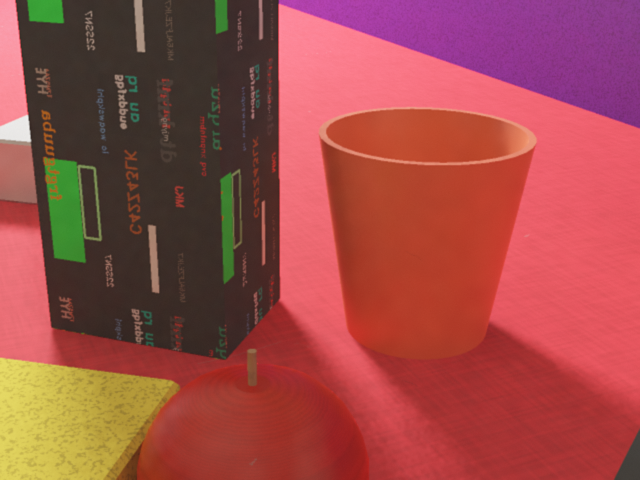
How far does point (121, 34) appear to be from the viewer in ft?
1.139

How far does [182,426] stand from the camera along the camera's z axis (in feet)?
0.796

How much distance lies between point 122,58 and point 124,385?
0.428 feet

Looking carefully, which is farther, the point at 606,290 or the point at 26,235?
the point at 26,235

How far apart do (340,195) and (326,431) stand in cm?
14.5

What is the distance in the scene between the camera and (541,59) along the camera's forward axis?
2.781 ft

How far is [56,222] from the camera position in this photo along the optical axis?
1.275 feet

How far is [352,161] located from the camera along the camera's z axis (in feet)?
1.170

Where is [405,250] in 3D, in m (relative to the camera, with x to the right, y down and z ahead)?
(0.034, 0.004, 0.363)

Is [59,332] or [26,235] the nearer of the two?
[59,332]

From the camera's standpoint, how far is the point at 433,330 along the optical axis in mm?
382

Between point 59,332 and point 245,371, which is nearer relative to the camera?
point 245,371

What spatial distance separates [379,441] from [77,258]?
0.153 metres

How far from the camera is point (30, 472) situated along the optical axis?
24.9 centimetres

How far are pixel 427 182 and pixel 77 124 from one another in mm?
141

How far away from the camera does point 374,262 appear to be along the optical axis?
14.67 inches

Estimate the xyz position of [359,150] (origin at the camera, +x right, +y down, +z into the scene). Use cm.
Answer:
(1.8, -4.1, 41.8)
